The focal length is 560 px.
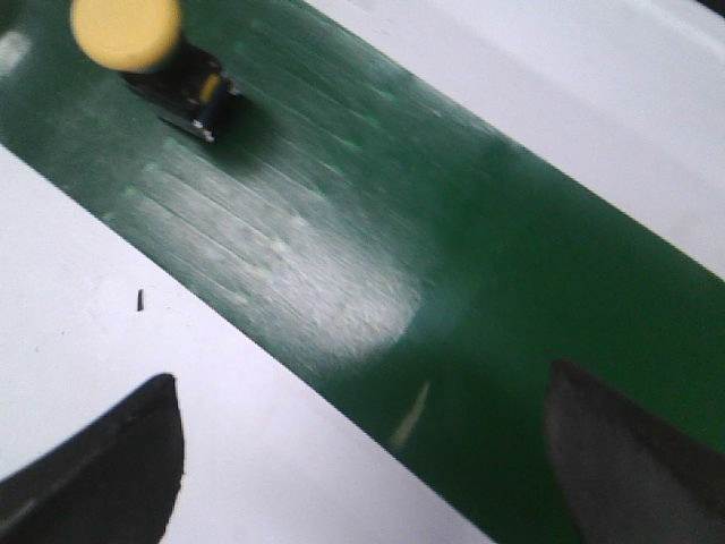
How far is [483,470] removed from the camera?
238 millimetres

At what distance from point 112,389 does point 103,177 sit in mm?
127

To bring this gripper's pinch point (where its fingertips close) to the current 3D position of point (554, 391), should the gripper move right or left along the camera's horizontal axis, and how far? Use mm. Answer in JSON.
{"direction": "right", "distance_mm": 36}

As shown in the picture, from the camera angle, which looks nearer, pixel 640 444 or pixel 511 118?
pixel 640 444

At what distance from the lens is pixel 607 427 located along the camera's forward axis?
91mm

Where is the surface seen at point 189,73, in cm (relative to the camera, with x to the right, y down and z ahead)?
(-7.0, -7.7, 23.3)

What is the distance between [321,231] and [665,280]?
6.06 inches

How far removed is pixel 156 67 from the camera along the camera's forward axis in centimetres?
21.5

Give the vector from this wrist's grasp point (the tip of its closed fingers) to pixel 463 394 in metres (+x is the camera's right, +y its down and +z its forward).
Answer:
(0.043, 0.027, 0.127)

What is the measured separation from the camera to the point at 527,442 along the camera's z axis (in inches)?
9.42

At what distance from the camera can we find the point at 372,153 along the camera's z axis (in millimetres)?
264

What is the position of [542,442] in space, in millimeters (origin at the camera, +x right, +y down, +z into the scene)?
(78, 78, 239)

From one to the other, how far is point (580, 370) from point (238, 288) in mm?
177

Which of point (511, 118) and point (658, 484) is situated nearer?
point (658, 484)

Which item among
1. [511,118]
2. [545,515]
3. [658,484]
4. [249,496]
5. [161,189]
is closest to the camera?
[658,484]

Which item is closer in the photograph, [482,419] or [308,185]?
[482,419]

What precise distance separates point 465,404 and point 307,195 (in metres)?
0.118

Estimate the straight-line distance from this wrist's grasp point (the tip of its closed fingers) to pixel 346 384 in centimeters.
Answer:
13.2

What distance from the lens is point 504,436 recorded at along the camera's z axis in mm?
240

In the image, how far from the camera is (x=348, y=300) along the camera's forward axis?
0.829ft

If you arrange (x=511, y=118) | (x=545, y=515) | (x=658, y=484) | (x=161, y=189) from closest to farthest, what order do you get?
(x=658, y=484) < (x=545, y=515) < (x=161, y=189) < (x=511, y=118)

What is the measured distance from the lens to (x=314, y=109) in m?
0.270

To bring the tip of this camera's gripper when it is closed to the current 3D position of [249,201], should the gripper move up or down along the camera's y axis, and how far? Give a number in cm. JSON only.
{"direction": "up", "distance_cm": 5.9}

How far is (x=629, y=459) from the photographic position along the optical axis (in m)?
0.085

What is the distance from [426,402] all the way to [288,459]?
0.108 meters

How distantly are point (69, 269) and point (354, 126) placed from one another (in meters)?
0.195

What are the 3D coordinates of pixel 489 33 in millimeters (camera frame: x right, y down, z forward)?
(80, -138, 345)
